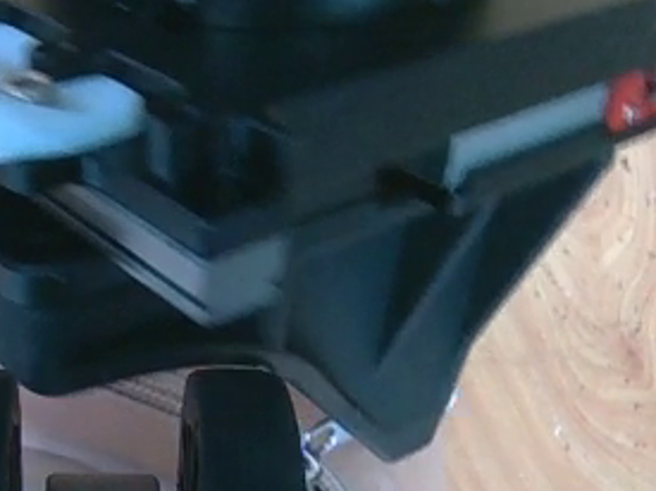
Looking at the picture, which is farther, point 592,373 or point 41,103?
point 592,373

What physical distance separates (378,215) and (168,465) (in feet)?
0.272

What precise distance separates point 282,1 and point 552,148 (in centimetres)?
4.2

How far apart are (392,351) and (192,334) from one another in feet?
0.198

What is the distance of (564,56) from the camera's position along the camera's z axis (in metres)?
0.124

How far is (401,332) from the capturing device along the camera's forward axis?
0.172 metres

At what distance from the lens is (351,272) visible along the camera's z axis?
15.8cm

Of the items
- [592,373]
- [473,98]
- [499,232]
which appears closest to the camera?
[473,98]

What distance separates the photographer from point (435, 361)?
0.625ft

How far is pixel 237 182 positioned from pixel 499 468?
0.889 feet

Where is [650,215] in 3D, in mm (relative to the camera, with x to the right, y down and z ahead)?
(83, -7, 295)

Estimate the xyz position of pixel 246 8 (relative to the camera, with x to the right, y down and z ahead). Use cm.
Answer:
(-0.9, -2.4, 11.0)

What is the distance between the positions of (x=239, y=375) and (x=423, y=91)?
41 mm

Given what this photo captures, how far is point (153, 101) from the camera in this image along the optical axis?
0.096 meters

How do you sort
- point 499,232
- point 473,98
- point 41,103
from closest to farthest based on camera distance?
point 41,103, point 473,98, point 499,232

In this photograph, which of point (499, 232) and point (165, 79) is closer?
point (165, 79)

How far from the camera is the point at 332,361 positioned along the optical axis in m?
0.167

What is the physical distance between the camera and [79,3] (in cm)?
11.2

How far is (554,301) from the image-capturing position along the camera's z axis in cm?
31.3

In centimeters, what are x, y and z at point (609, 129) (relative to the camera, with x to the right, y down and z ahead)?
(3.4, -1.4, 14.1)

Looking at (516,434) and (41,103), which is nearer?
(41,103)

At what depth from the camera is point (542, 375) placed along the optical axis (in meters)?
0.326

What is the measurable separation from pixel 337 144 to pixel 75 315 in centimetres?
3.1
